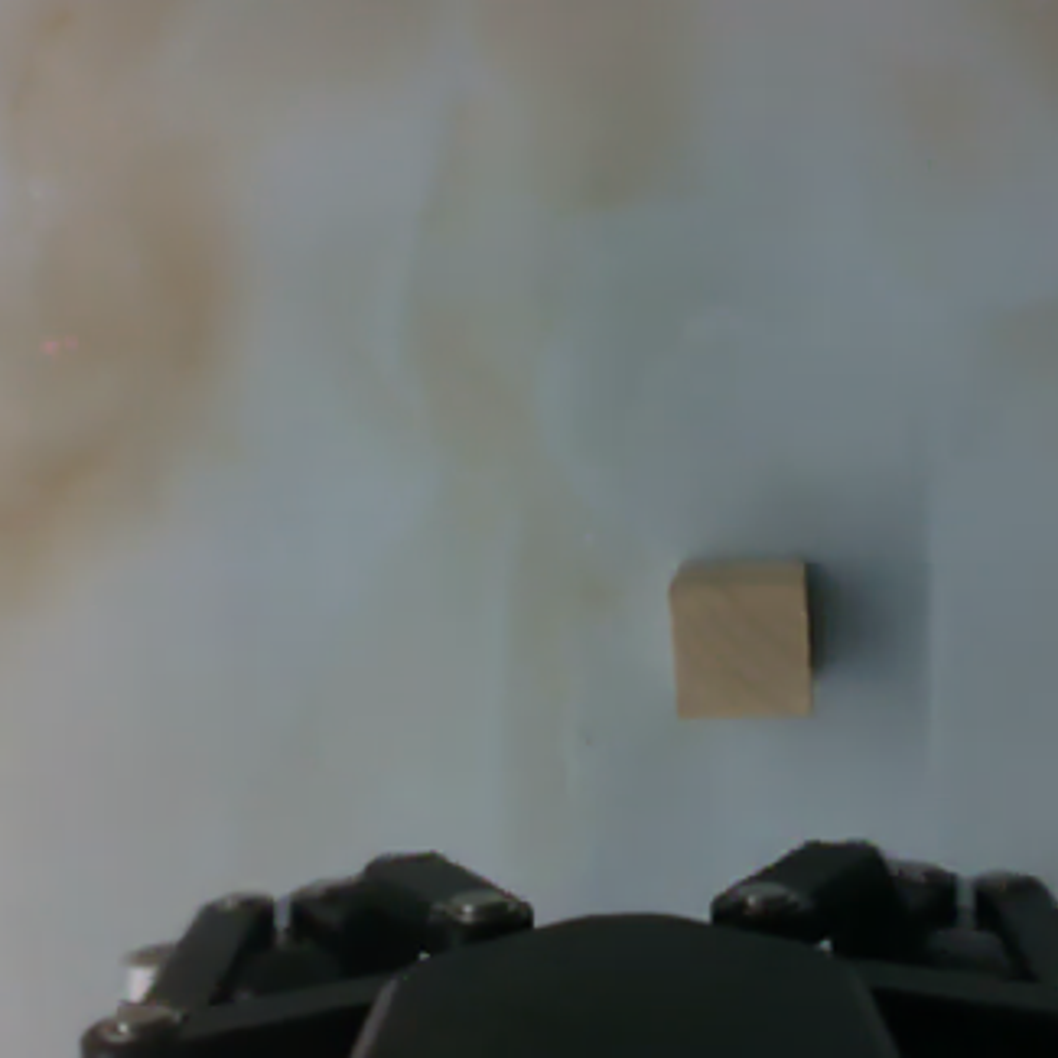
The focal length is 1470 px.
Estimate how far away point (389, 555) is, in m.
0.363
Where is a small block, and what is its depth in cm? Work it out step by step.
Location: (743, 642)
Edge pixels: (742, 558), (742, 717)
Size in the image = 717 - 558 = 159 px
True size ~ 3.7 cm
Depth = focal length * true size / size in the image = 1470 * 3.7 / 159 = 34.2 cm
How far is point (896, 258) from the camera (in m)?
0.343
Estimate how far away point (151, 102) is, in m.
0.358
